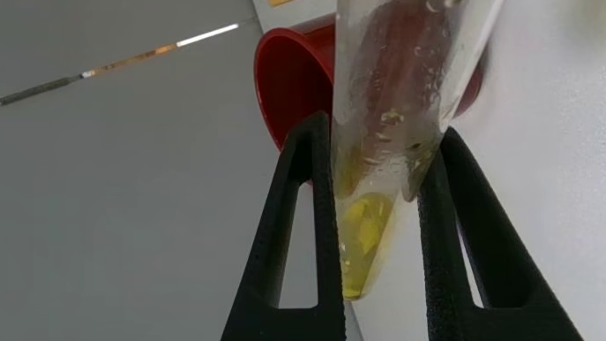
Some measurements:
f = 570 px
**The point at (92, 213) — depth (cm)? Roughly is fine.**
It's about 42 cm away.

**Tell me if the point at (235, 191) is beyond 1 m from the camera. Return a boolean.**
false

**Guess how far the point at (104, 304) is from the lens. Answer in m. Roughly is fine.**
About 0.43 m.

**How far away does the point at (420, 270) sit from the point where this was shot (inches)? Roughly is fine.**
Roughly 16 in from the viewpoint.

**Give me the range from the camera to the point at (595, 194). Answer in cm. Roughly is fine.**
Looks like 26 cm.

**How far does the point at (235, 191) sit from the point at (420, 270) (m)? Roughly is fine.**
Approximately 0.16 m.

